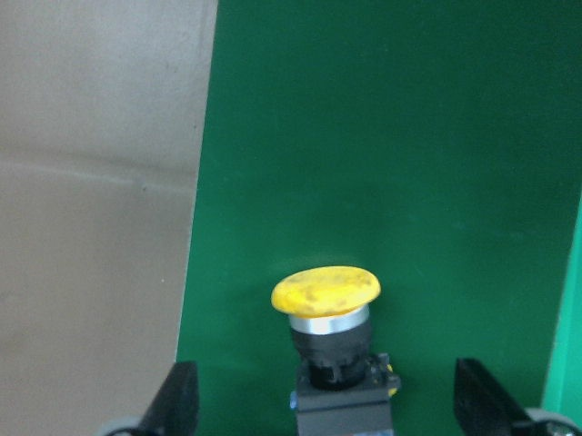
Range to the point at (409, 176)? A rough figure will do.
Approximately 16 centimetres
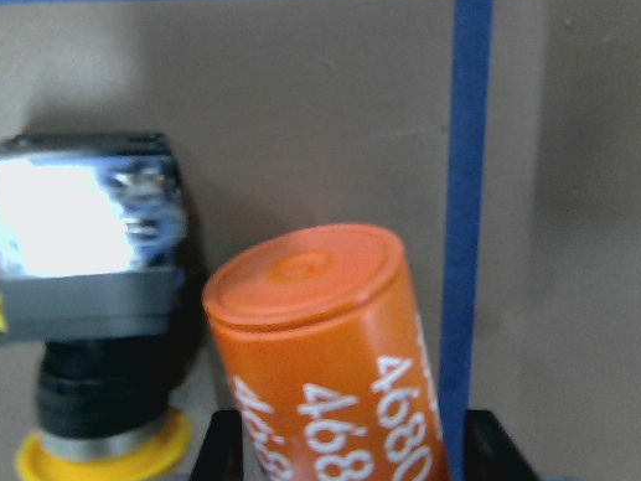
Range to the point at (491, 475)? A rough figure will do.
Approximately 13 centimetres
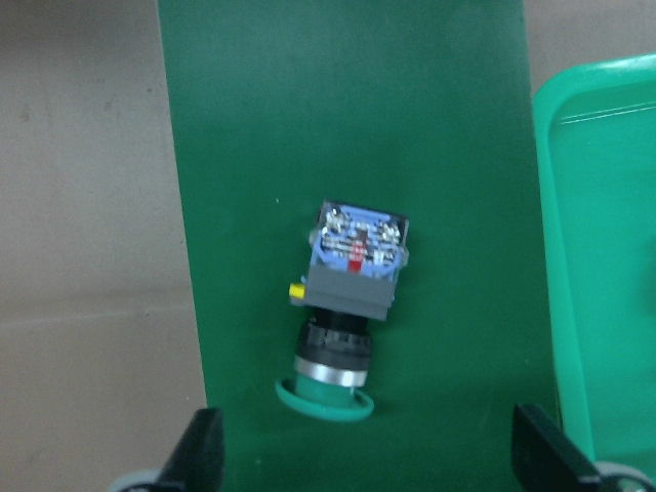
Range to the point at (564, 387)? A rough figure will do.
Approximately 25 centimetres
